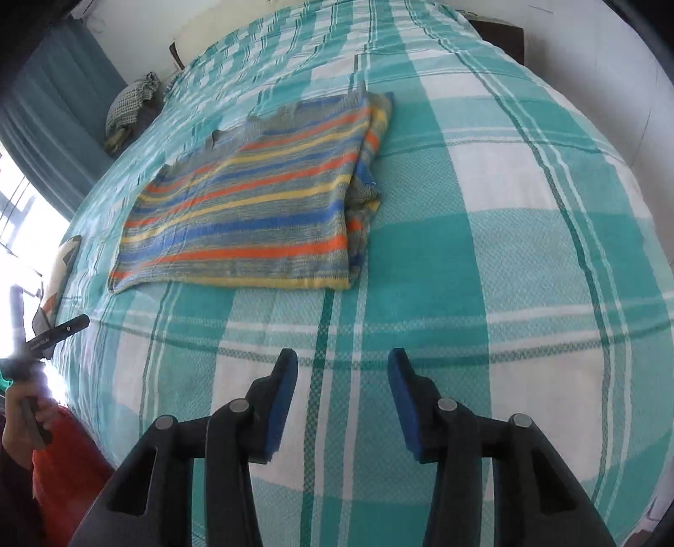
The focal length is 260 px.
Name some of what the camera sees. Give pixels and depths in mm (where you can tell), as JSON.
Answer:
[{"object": "teal curtain", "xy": [53, 125]}, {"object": "bedspread", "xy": [506, 259], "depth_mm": 127}]

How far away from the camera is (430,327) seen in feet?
0.417

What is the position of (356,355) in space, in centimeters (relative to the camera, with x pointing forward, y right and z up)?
(13.3, 1.0, -4.3)

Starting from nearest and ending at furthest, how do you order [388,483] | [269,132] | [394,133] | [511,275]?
[388,483], [511,275], [394,133], [269,132]

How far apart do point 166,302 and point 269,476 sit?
17.1 cm

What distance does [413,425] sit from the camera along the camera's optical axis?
68 millimetres

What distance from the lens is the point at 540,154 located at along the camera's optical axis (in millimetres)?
146

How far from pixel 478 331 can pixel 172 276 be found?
0.818 feet

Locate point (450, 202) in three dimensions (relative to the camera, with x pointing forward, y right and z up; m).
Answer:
(0.157, 0.075, 0.048)

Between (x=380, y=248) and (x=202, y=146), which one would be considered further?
(x=202, y=146)

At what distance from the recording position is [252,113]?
345 millimetres

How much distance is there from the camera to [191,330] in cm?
17.5

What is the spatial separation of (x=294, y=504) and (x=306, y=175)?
239 millimetres

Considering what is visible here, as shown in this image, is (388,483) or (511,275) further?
(511,275)

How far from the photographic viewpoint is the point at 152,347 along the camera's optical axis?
181 mm

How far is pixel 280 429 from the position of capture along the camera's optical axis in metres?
0.075

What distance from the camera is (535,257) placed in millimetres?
120

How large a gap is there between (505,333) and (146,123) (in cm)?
266.5
